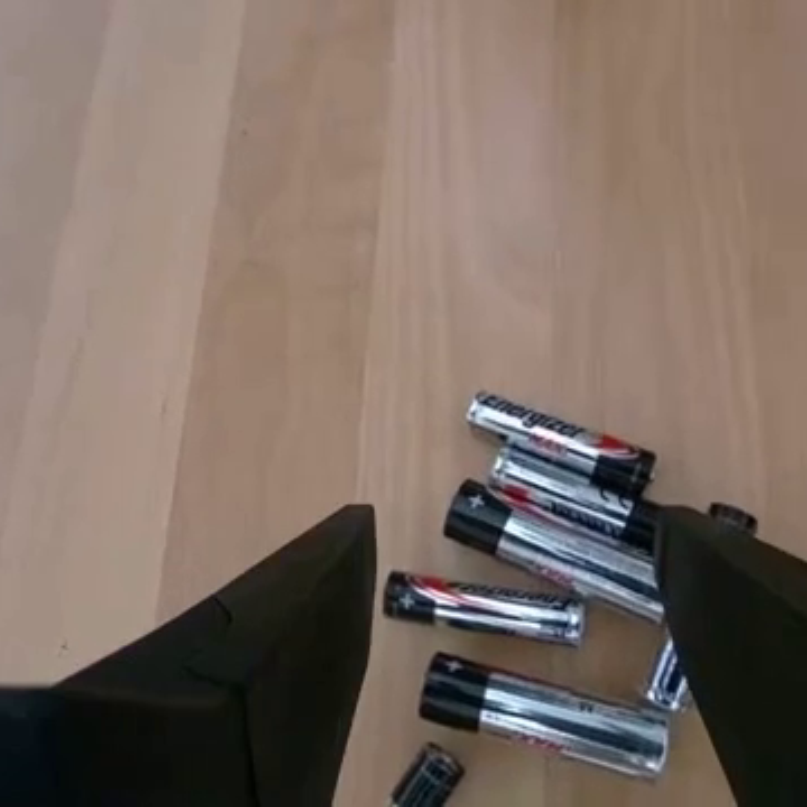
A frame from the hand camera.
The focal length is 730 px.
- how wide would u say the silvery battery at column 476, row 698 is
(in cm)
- I'd put it at 1.1 cm.
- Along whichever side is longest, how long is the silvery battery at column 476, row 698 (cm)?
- Approximately 4.9 cm.
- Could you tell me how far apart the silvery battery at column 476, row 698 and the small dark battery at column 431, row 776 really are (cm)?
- It's about 1.9 cm.
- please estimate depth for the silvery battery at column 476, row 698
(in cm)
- Depth: 14.6 cm.
